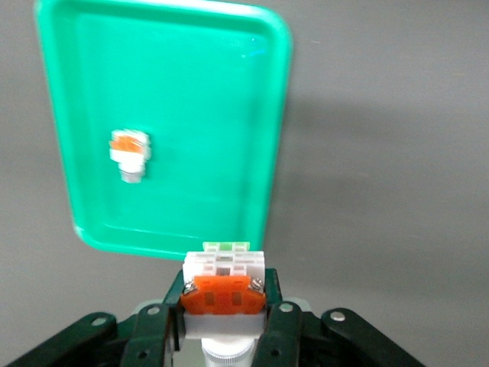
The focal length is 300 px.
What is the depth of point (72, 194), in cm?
39.6
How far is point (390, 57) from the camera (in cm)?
32.6
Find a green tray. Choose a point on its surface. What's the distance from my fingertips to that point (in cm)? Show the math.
Where the fingertips would meet: at (228, 298), depth ≈ 16.4 cm
Green tray: at (189, 73), depth ≈ 34.5 cm
Ahead = object depth - fingertip depth = 34.5 - 16.4 = 18.1 cm
Right of the fingertips ≈ -5.7 cm
Down from the fingertips ≈ -19.5 cm
Distance = sqrt(ahead^2 + right^2 + down^2) = sqrt(18.1^2 + (-5.7)^2 + (-19.5)^2) = 27.2 cm
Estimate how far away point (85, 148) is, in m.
0.38
